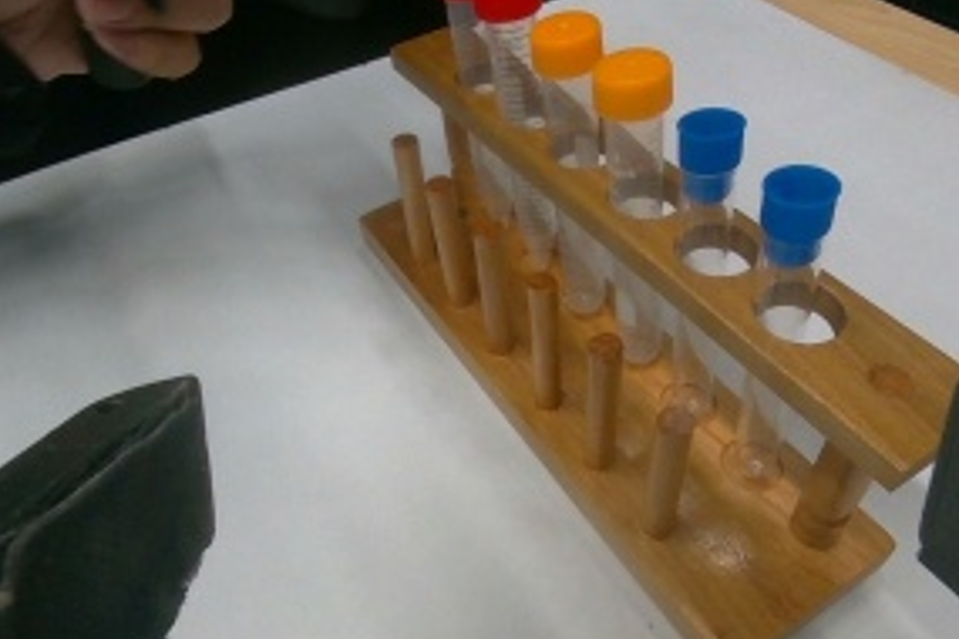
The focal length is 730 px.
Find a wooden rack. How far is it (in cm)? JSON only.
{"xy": [741, 553], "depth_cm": 21.8}
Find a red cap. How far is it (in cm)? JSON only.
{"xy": [499, 1], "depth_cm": 21.6}
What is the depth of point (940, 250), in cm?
31.5
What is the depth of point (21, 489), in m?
0.064
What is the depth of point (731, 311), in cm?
18.6
